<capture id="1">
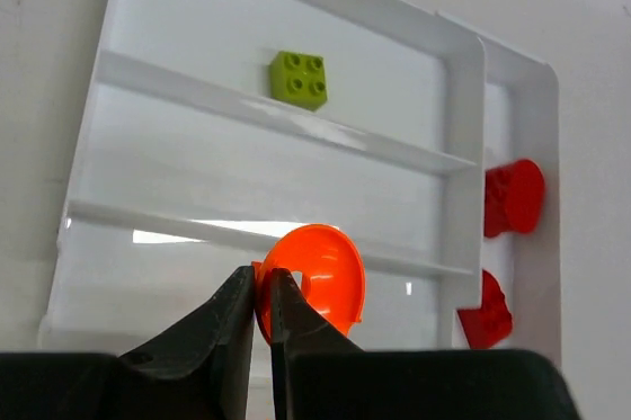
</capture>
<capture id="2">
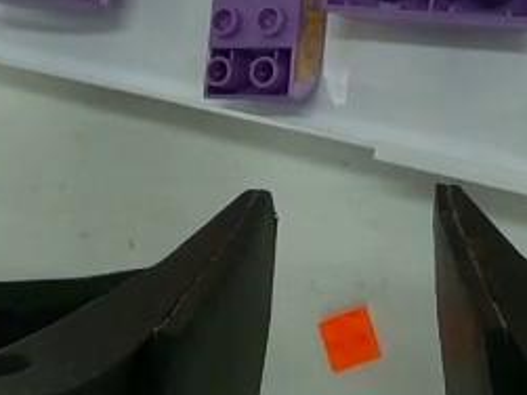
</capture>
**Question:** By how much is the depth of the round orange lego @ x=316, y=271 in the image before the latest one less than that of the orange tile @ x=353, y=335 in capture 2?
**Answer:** 91 mm

